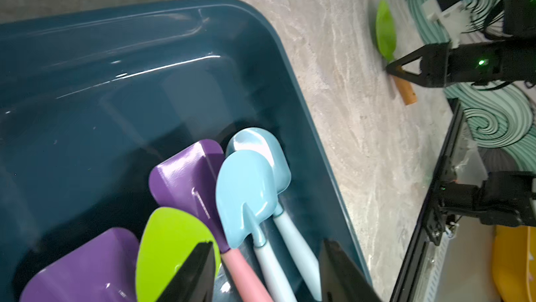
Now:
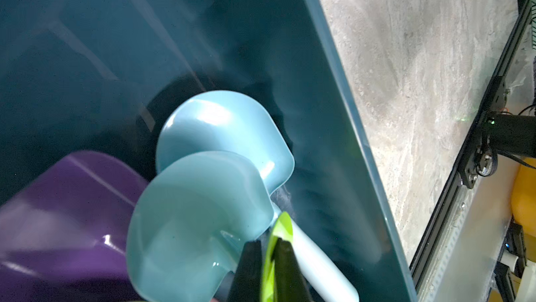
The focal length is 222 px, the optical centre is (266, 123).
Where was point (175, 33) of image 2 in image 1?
[239, 101]
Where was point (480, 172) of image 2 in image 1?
[445, 233]
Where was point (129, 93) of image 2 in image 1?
[216, 124]
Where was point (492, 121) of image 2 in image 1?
[443, 188]
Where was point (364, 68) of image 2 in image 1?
[334, 132]
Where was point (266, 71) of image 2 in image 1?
[279, 121]
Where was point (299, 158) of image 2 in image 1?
[293, 173]
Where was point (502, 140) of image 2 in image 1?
[454, 202]
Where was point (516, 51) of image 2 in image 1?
[458, 139]
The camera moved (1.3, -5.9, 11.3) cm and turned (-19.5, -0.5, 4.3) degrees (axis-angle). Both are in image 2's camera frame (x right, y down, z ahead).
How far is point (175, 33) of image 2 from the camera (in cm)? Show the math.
Same point in image 1: (239, 101)
Lens distortion: small, but non-square pixels can throw off triangulation
Estimated depth ≈ 11.1 cm
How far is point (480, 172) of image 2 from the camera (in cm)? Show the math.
Same point in image 1: (445, 233)
Lens distortion: small, but non-square pixels can throw off triangulation
Estimated depth ≈ 37.6 cm
